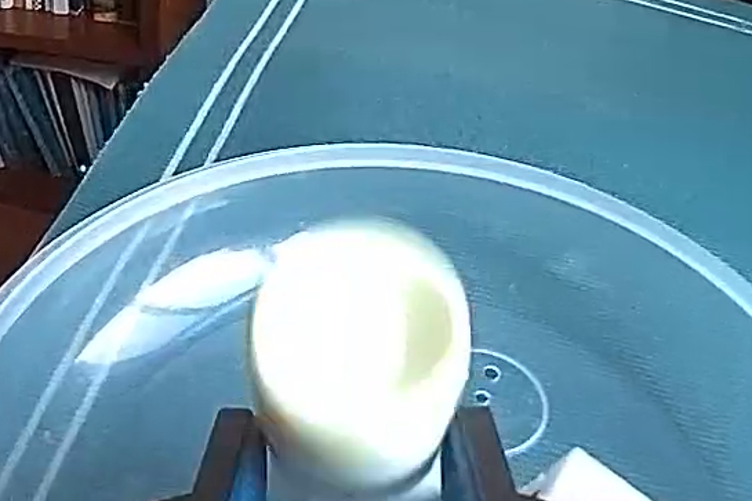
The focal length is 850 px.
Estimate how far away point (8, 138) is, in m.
1.342
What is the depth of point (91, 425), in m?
0.200
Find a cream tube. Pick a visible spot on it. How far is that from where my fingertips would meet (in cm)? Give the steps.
Where the fingertips would meet: at (348, 439), depth ≈ 13.1 cm
Cream tube: at (359, 378), depth ≈ 10.7 cm
Ahead = object depth - fingertip depth = 10.7 - 13.1 = -2.4 cm
Right of the fingertips ≈ 0.1 cm
Down from the fingertips ≈ -1.4 cm
Total distance = √(ahead² + right² + down²) = √((-2.4)² + 0.1² + (-1.4)²) = 2.8 cm
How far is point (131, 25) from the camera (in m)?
1.203
